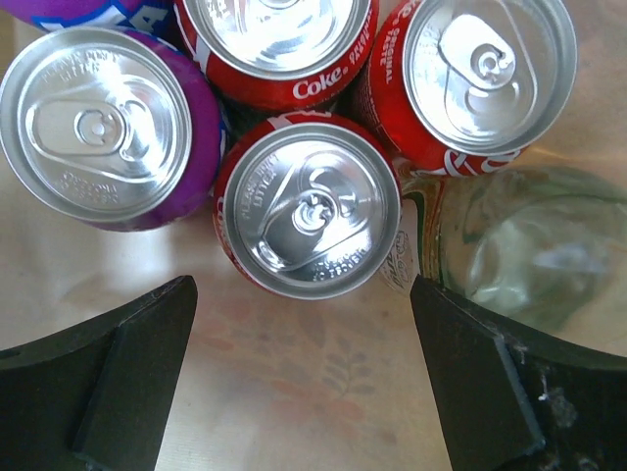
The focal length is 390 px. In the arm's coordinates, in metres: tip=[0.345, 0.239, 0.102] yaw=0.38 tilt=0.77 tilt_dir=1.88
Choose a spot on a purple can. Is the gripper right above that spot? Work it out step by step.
Purple can: pixel (114, 134)
Where the gripper would land: (302, 286)
Gap right in the image ~ -0.056 m
Gap up in the image ~ 0.052 m
Image right, in the arm's axes = (cos(yaw), sin(yaw)) = (cos(0.38), sin(0.38)) = (0.929, 0.371)
Image up, in the arm's axes = (-sin(yaw), cos(yaw)) = (-0.371, 0.929)
Move = gap right * image right + gap up * image up = -0.056 * (0.929, 0.371) + 0.052 * (-0.371, 0.929) = (-0.071, 0.028) m
New position = tip + move = (0.345, 0.239) + (-0.071, 0.028) = (0.274, 0.267) m
Length of the move = sqrt((-0.071)**2 + 0.028**2) = 0.076 m
Lined up (within 0.02 m)? 0.076 >= 0.02, so no
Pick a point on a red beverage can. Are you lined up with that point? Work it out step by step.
Red beverage can: pixel (308, 195)
Where the gripper would land: (302, 286)
Gap right in the image ~ 0.000 m
Gap up in the image ~ 0.035 m
Image right, in the arm's axes = (cos(yaw), sin(yaw)) = (cos(0.38), sin(0.38)) = (0.929, 0.371)
Image up, in the arm's axes = (-sin(yaw), cos(yaw)) = (-0.371, 0.929)
Move = gap right * image right + gap up * image up = 0.000 * (0.929, 0.371) + 0.035 * (-0.371, 0.929) = (-0.013, 0.033) m
New position = tip + move = (0.345, 0.239) + (-0.013, 0.033) = (0.332, 0.272) m
Length of the move = sqrt((-0.013)**2 + 0.033**2) = 0.035 m
Lined up (within 0.02 m)? 0.035 >= 0.02, so no
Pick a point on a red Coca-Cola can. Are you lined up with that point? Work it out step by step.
Red Coca-Cola can: pixel (275, 54)
Where the gripper would land: (302, 286)
Gap right in the image ~ -0.009 m
Gap up in the image ~ 0.075 m
Image right, in the arm's axes = (cos(yaw), sin(yaw)) = (cos(0.38), sin(0.38)) = (0.929, 0.371)
Image up, in the arm's axes = (-sin(yaw), cos(yaw)) = (-0.371, 0.929)
Move = gap right * image right + gap up * image up = -0.009 * (0.929, 0.371) + 0.075 * (-0.371, 0.929) = (-0.036, 0.066) m
New position = tip + move = (0.345, 0.239) + (-0.036, 0.066) = (0.309, 0.305) m
Length of the move = sqrt((-0.036)**2 + 0.066**2) = 0.075 m
Lined up (within 0.02 m)? 0.075 >= 0.02, so no
